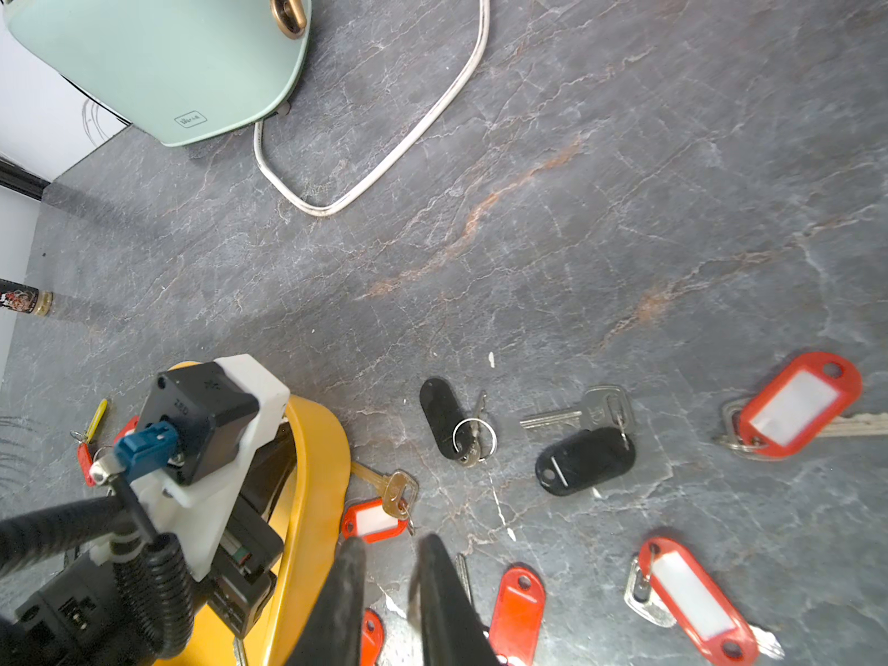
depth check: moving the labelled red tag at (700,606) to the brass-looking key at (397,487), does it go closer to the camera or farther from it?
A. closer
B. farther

B

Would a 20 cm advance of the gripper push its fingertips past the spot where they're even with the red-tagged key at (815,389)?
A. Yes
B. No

A

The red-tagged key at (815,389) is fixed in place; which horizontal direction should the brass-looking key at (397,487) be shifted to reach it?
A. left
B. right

B

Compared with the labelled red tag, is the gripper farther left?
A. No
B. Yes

B

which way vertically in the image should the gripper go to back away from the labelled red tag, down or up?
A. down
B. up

B

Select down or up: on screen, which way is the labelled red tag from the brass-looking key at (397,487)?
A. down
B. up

A

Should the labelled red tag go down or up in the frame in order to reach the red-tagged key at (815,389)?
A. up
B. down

A

